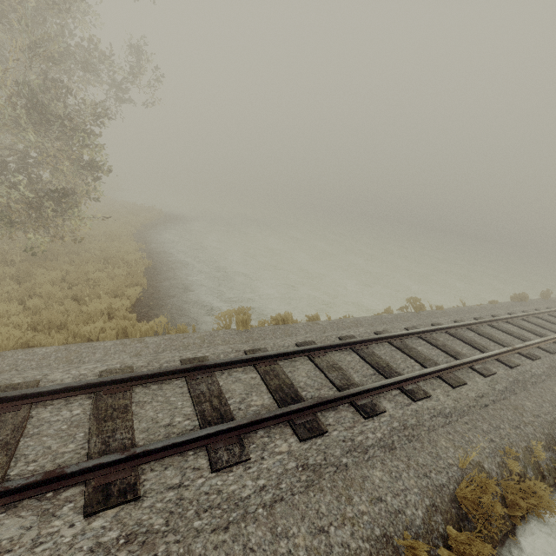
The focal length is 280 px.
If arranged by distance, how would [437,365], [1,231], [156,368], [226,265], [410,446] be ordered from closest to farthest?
1. [410,446]
2. [156,368]
3. [437,365]
4. [1,231]
5. [226,265]

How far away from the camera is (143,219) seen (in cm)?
2108

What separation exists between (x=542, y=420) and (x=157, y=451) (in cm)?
786

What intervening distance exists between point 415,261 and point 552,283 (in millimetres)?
15055

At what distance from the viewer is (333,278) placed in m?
17.2

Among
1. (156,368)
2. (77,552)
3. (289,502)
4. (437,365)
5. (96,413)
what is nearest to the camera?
(77,552)

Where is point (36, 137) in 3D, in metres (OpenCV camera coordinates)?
(-7.66, -4.46, 8.83)

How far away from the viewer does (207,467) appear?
3752mm

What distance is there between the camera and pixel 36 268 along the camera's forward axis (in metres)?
9.52

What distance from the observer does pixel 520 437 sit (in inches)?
217

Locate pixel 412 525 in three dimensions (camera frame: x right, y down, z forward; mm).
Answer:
(1792, 3299, 3711)

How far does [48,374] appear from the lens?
4.83 meters

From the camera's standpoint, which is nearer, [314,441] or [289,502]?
[289,502]

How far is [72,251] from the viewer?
12039 millimetres

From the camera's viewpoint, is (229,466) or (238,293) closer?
(229,466)

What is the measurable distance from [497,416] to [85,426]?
25.5ft

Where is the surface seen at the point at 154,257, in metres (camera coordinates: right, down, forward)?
(-6.30, -1.04, 14.16)

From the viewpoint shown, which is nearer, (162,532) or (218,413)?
(162,532)

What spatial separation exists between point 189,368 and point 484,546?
4921 millimetres

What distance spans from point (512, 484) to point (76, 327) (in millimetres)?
9206

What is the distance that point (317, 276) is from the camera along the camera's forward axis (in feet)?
55.5

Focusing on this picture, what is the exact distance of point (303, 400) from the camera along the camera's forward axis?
5184 mm

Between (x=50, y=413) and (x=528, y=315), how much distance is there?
16.8 m
